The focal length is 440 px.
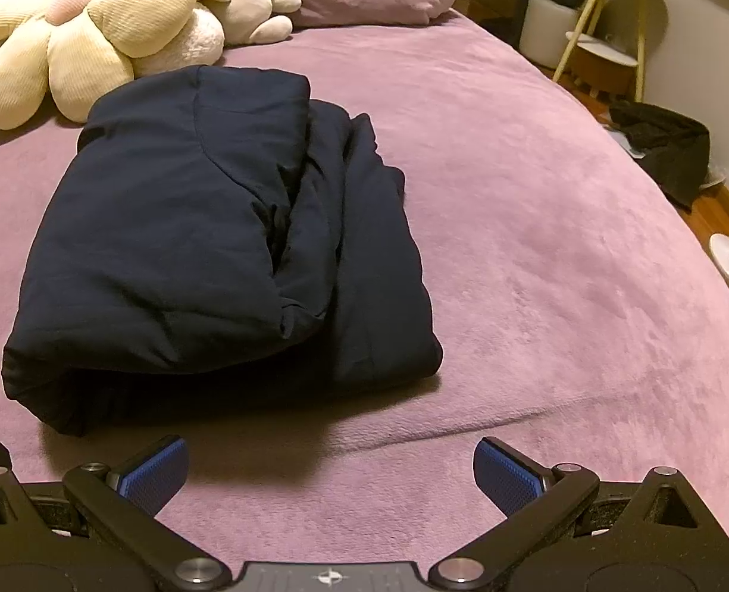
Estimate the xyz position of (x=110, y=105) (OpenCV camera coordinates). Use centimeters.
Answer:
(-23.1, -18.4, 33.5)

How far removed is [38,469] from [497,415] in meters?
0.320

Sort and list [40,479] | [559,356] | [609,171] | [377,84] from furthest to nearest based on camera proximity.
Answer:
1. [377,84]
2. [609,171]
3. [559,356]
4. [40,479]

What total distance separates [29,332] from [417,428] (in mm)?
236

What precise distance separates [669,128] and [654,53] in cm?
53.3

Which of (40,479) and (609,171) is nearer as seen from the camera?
(40,479)

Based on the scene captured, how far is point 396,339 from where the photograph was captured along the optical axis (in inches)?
10.27

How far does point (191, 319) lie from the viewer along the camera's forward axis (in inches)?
7.64

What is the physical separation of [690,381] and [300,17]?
916 millimetres

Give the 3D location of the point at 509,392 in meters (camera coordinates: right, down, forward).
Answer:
(0.100, 0.064, 0.285)

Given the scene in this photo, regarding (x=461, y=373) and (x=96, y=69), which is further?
(x=96, y=69)

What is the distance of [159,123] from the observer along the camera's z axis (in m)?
0.296

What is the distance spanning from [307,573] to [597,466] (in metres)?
0.268

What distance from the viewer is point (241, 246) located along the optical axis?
21.1cm

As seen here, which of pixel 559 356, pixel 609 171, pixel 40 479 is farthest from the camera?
pixel 609 171

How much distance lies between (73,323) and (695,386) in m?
0.442

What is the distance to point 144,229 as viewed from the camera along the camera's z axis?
22.4 centimetres

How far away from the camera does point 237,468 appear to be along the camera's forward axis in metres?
0.247

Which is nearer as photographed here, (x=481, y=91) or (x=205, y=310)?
(x=205, y=310)

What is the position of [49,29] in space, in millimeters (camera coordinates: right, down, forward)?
(-525, -483, 513)

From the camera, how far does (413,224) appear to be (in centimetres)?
39.3

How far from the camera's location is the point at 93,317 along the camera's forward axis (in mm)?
191

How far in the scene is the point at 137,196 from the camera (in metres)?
0.245
